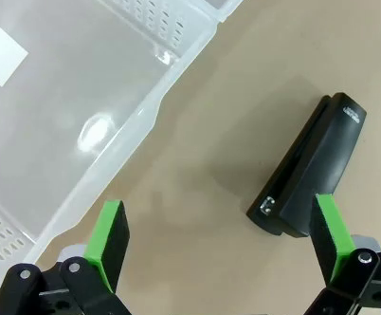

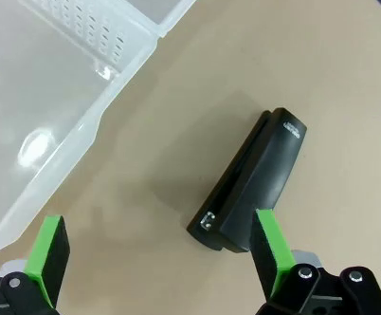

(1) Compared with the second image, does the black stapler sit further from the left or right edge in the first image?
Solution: Left.
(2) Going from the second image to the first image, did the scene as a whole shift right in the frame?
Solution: Yes.
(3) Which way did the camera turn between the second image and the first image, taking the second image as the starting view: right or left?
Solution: Left.
